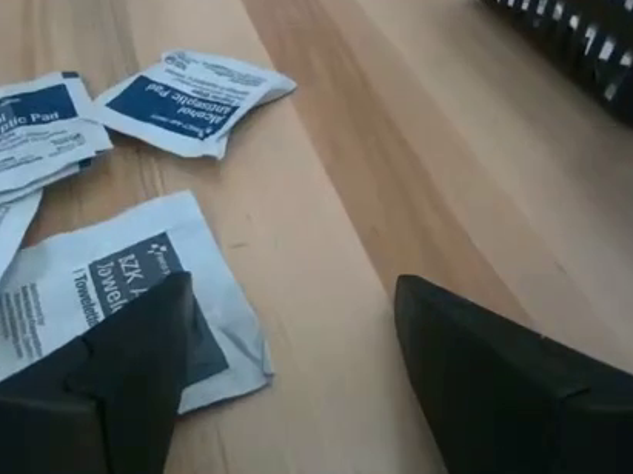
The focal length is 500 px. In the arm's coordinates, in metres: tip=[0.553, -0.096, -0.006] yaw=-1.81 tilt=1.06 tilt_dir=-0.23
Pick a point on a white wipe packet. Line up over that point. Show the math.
White wipe packet: pixel (77, 276)
Spot straight below the gripper: (293, 302)
Gap right in the image ~ -0.049 m
Gap up in the image ~ 0.007 m
Image right, in the arm's axes = (cos(yaw), sin(yaw)) = (cos(-1.81), sin(-1.81)) = (-0.237, -0.972)
Image up, in the arm's axes = (-sin(yaw), cos(yaw)) = (0.972, -0.237)
Move = gap right * image right + gap up * image up = -0.049 * (-0.237, -0.972) + 0.007 * (0.972, -0.237) = (0.018, 0.046) m
New position = tip + move = (0.553, -0.096) + (0.018, 0.046) = (0.571, -0.050) m
Distance to move = sqrt(0.018**2 + 0.046**2) = 0.049 m
Already lined up (within 0.02 m)? 0.049 >= 0.02, so no
